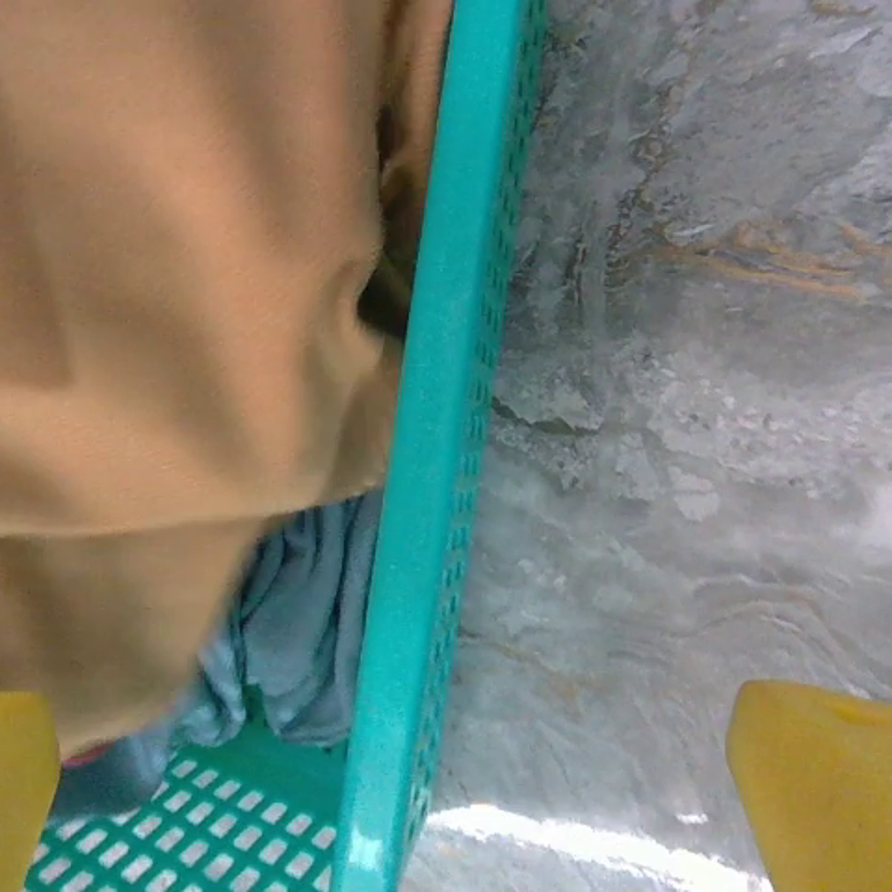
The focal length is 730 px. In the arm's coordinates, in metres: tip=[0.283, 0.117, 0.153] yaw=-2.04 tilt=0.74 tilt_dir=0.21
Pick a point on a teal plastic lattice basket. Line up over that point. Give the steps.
Teal plastic lattice basket: at (261, 813)
Going straight down, the gripper lands at: (625, 606)
Gap right in the picture ≈ -0.118 m
Gap up in the picture ≈ -0.071 m
Picture right, in the arm's axes = (cos(yaw), sin(yaw)) = (cos(-2.04), sin(-2.04)) = (-0.452, -0.892)
Picture up, in the arm's axes = (-sin(yaw), cos(yaw)) = (0.892, -0.452)
Move = gap right · picture right + gap up · picture up = -0.118 · (-0.452, -0.892) + (-0.071) · (0.892, -0.452) = (-0.010, 0.137) m
New position = tip + move = (0.283, 0.117) + (-0.010, 0.137) = (0.273, 0.254) m
Length of the move = √((-0.010)² + 0.137²) = 0.137 m
Lined up to begin with (within 0.02 m)? 0.137 ≥ 0.02, so no
